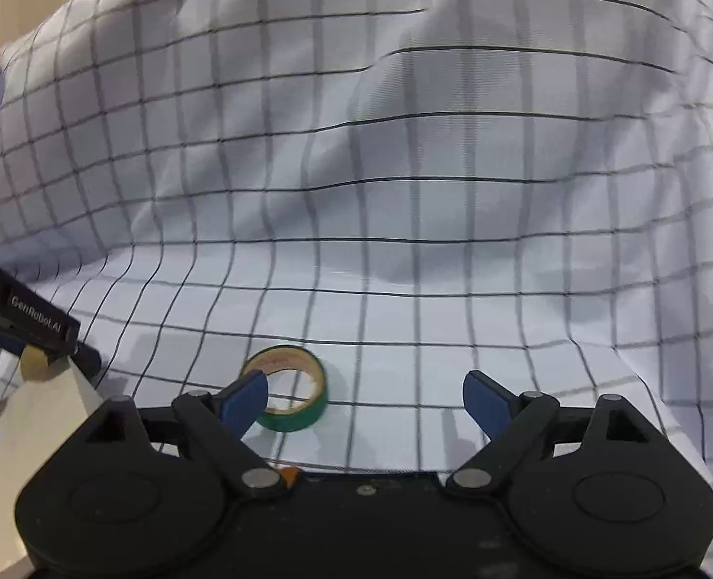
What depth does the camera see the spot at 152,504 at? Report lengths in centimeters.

4.4 centimeters

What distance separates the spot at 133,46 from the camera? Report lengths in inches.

6.3 inches

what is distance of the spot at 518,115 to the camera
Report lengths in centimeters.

15.9 centimeters

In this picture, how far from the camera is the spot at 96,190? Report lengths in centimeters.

21.3 centimeters

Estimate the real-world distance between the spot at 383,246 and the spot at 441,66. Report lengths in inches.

4.6 inches

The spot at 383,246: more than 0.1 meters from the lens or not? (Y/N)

Y

